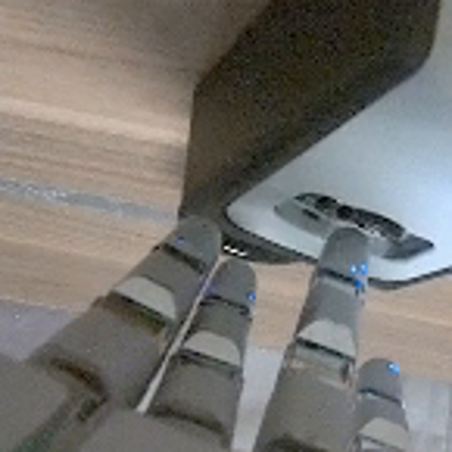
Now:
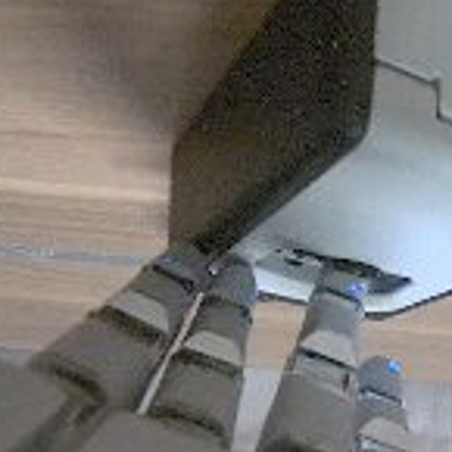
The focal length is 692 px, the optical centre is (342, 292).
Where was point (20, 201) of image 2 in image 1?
[40, 130]
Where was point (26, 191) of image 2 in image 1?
[48, 119]
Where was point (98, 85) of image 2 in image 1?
out of view
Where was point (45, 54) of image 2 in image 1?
out of view
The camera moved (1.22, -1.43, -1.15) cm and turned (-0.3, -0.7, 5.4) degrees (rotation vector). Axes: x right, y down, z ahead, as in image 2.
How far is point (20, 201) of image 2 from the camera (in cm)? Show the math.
Match in image 1: (40, 130)
Lens distortion: small, but non-square pixels can throw off triangulation
Depth ≈ 28.5 cm
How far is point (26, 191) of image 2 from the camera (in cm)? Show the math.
Match in image 1: (48, 119)
Lens distortion: small, but non-square pixels can throw off triangulation
Depth ≈ 27.6 cm
